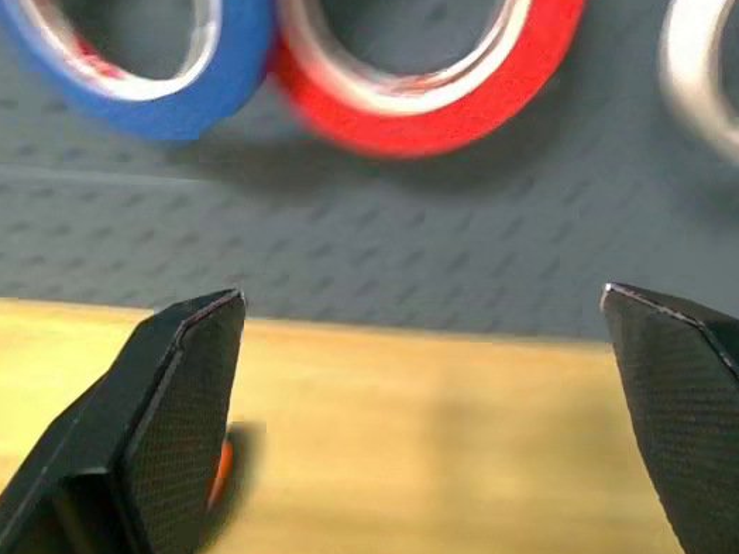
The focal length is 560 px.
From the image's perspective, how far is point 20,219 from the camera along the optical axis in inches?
11.25

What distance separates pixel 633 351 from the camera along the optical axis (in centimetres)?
9.1

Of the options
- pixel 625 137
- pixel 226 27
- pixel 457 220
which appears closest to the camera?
pixel 226 27

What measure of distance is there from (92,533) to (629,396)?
0.081 metres

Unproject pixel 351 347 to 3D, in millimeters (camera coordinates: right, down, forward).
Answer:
(-10, 39, 311)

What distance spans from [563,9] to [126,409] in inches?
6.56

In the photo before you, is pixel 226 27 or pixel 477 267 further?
pixel 477 267

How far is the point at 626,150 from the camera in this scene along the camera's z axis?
22.5 cm

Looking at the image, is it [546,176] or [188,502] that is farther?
[546,176]

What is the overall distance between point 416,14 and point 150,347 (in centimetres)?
16.2

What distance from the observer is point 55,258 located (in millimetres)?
305

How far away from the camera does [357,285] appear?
0.296m

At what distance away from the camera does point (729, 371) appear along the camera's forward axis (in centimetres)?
6.8

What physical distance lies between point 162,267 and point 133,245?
0.018 m

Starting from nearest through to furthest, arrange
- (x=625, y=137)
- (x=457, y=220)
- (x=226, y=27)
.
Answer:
1. (x=226, y=27)
2. (x=625, y=137)
3. (x=457, y=220)

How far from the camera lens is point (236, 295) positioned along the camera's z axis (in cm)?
9.6

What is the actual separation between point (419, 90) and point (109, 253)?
19.5 cm

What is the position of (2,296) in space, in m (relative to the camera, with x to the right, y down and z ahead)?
(-0.220, 0.012, 0.331)

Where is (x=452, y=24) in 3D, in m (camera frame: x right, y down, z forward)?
(0.029, -0.088, 0.191)

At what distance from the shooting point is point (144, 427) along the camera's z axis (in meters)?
0.062

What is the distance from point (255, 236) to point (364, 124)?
11.0 centimetres

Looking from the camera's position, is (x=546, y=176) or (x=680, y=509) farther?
(x=546, y=176)

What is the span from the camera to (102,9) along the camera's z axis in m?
0.200
